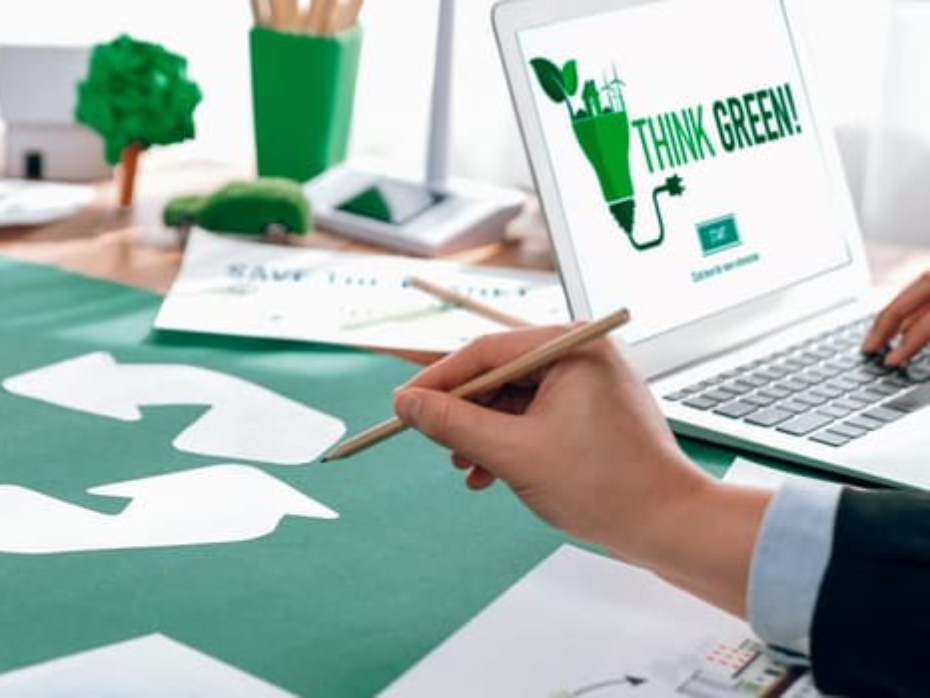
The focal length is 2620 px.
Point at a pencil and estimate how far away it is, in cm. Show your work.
Location: (489, 379)
Edge pixels: (322, 459), (629, 316)
Apparent size = sqrt((629 - 322)^2 + (459 - 316)^2) = 339 px
Physical size: about 16.0 cm
Distance = focal length * physical size / apparent size = 2620 * 16.0 / 339 = 123.7 cm
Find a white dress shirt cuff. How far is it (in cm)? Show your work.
Location: (791, 567)
Edge pixels: (775, 655), (807, 481)
Apparent size = sqrt((807 - 775)^2 + (655 - 481)^2) = 177 px
Physical size: about 8.1 cm
Distance = focal length * physical size / apparent size = 2620 * 8.1 / 177 = 119.9 cm
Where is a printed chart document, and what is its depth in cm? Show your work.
Location: (344, 298)
Edge pixels: (172, 290), (563, 306)
Apparent size = sqrt((563 - 172)^2 + (306 - 290)^2) = 391 px
Physical size: about 25.5 cm
Distance = focal length * physical size / apparent size = 2620 * 25.5 / 391 = 170.9 cm
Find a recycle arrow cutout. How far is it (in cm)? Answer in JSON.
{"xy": [30, 513], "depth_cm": 135.9}
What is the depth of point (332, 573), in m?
1.295
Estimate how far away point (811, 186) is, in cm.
163.7
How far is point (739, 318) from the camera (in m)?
1.564
